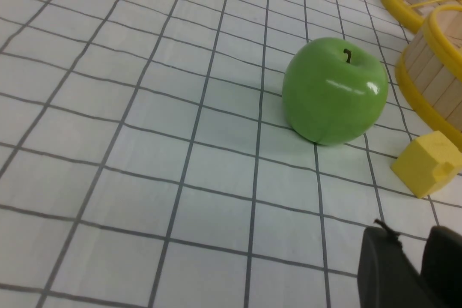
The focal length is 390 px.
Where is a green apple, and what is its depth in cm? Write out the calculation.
Location: (334, 86)
Edges: (306, 138), (358, 47)
Size in pixels = √((358 - 306)² + (138 - 47)²) = 105 px
Real size ≈ 7.8 cm
Depth = focal length × real size / size in pixels = 390 × 7.8 / 105 = 29.0 cm
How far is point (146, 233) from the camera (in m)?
0.213
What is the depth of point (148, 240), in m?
0.210
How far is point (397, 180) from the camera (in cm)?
30.9
